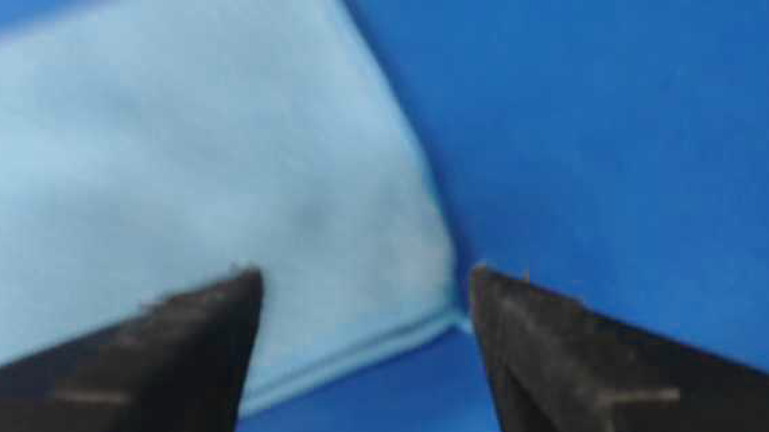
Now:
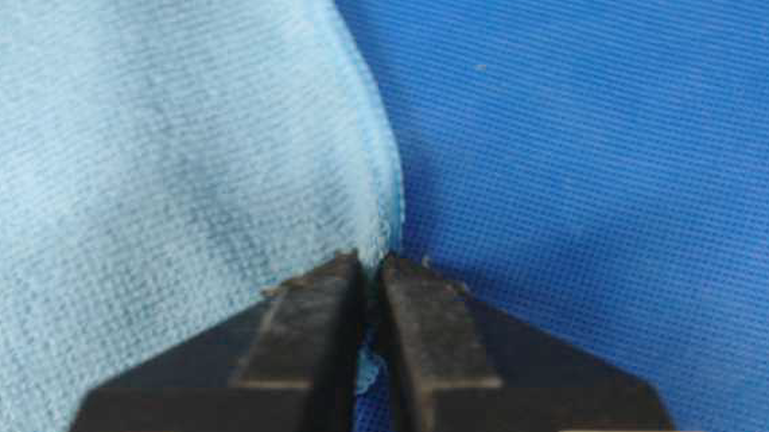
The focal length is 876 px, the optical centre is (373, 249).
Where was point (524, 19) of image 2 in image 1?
[548, 111]
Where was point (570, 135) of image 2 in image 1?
[579, 183]
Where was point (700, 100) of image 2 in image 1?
[666, 162]
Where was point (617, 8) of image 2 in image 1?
[609, 104]
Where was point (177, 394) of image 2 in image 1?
on the gripper
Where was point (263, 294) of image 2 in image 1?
moved
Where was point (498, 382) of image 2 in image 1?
on the gripper
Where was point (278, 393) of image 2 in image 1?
on the gripper
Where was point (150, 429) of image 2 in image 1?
on the gripper
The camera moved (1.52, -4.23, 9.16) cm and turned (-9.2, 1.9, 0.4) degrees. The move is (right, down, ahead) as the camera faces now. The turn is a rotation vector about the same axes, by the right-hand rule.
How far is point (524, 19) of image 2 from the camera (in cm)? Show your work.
Match in image 1: (548, 111)
Lens distortion: small
With the camera's turn undone = (548, 111) rotated by (9.2, -1.9, -0.4) degrees = (523, -38)
Parallax in y = -38 − 19 = -57 px
Pixels from centre = -38 − 249 = -287 px
Depth = (focal length × move down − pixels from centre × move ahead) ÷ parallax = (876 × (-4.23) − (-287) × 9.16) ÷ (-57) = (-3705.48 − (-2628.92)) ÷ (-57) = -1076.56 ÷ (-57) = 18.9 cm
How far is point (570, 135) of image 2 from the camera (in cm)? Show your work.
Match in image 1: (579, 183)
Lens distortion: small
With the camera's turn undone = (579, 183) rotated by (9.2, -1.9, -0.4) degrees = (552, 38)
Parallax in y = 38 − 135 = -97 px
Pixels from centre = 38 − 249 = -211 px
Depth = (focal length × move down − pixels from centre × move ahead) ÷ parallax = (876 × (-4.23) − (-211) × 9.16) ÷ (-97) = (-3705.48 − (-1932.76)) ÷ (-97) = -1772.72 ÷ (-97) = 18.3 cm
